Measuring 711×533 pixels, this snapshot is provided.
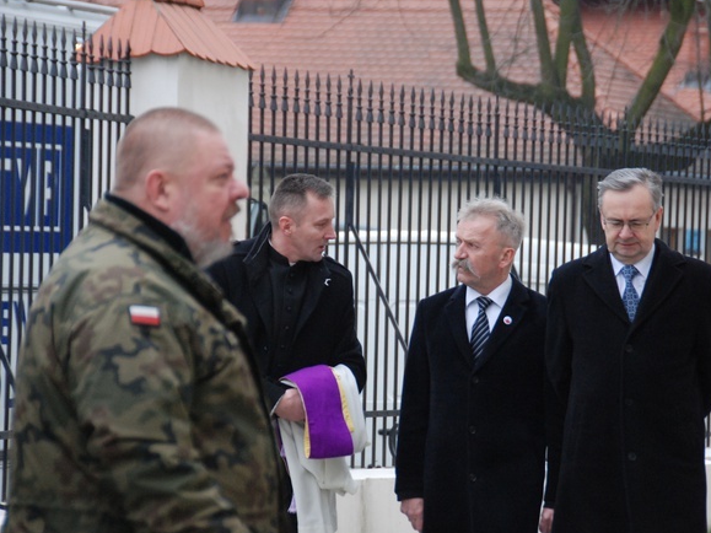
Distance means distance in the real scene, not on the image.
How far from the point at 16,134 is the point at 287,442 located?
3398 mm

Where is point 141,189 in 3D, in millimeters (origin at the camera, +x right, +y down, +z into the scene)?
(-436, -157, 4911)

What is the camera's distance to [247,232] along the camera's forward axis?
13508mm

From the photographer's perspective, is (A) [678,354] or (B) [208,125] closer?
(B) [208,125]

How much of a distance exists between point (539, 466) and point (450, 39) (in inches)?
1611

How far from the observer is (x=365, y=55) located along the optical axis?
48281 millimetres

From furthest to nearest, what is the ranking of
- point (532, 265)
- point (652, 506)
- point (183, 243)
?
point (532, 265)
point (652, 506)
point (183, 243)

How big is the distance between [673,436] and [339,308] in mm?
1392

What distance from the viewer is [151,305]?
4583 mm

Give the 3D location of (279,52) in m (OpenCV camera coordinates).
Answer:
(-1.61, -4.54, 50.92)

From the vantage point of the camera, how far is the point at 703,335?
889 cm

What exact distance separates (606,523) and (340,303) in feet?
4.42

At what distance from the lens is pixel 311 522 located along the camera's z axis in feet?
29.0

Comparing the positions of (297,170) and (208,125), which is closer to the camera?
(208,125)

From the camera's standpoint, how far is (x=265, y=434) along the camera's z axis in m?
5.03

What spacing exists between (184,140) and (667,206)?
1329cm

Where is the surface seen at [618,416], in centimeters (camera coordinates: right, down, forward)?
(96, 55, 872)

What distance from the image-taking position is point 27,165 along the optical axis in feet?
38.1

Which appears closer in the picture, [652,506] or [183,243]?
[183,243]

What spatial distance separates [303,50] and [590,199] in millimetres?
33860

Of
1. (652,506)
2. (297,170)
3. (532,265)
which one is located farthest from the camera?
(532,265)

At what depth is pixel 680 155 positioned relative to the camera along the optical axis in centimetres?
1759

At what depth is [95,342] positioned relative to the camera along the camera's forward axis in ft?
14.7
